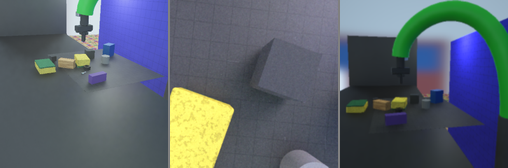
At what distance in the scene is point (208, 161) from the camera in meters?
0.18

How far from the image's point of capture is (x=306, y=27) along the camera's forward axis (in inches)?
9.73

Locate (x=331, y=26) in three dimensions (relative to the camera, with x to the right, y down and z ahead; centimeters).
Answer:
(8.9, -6.7, 25.3)

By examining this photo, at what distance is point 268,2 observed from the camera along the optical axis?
239 mm

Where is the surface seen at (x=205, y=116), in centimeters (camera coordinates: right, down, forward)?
(-4.6, 3.1, 18.2)

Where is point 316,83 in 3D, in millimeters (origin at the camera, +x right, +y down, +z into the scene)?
(72, 0, 249)

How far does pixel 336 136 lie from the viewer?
25.2 cm

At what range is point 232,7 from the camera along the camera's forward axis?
0.755 ft

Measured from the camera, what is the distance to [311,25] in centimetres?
24.8

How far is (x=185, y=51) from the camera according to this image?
0.715 feet

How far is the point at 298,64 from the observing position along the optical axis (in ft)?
0.64

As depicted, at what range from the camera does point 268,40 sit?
0.780 ft
